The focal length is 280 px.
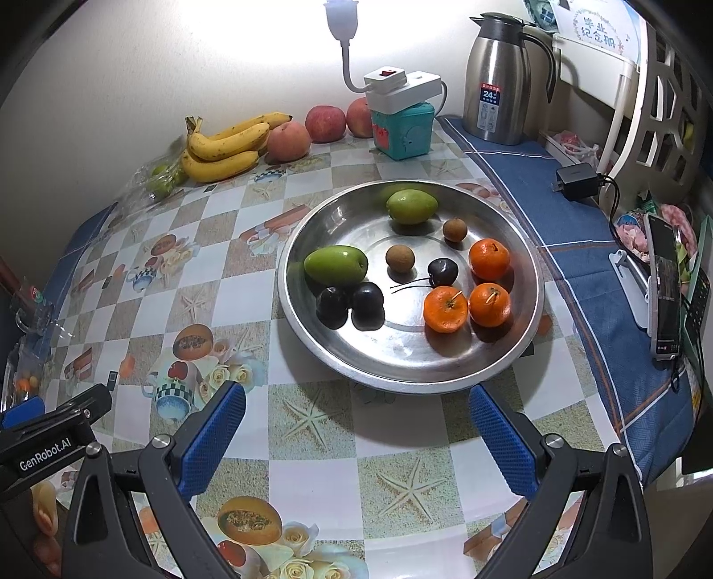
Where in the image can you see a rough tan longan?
[400, 258]

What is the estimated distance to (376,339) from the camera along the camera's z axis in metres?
0.222

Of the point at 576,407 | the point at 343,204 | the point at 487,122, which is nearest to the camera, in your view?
the point at 576,407

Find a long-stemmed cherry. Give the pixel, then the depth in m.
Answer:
(442,273), 0.227 m

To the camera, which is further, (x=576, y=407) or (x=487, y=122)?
(x=487, y=122)

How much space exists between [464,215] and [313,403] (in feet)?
0.799

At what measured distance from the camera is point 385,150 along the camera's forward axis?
0.372m

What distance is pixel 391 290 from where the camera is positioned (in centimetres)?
24.6

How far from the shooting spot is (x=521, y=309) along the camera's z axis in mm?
201

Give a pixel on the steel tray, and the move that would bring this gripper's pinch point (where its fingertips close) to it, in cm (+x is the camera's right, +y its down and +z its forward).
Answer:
[312, 330], offset (-3.3, -1.8, 7.6)

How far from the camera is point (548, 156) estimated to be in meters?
0.377

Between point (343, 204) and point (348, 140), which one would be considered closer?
point (343, 204)

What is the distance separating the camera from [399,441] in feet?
0.578

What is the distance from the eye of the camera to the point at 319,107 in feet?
1.291

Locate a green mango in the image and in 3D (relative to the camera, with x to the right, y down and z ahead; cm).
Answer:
[337,265], at (-1.5, -3.4, 22.9)

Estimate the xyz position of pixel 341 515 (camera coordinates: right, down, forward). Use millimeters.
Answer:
(-9, 144, 148)

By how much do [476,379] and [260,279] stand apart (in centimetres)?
22.1

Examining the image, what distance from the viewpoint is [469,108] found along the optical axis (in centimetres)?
38.6

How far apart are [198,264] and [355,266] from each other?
0.673 feet

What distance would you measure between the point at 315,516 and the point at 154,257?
389mm

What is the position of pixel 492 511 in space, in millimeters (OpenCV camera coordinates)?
(97, 145, 134)
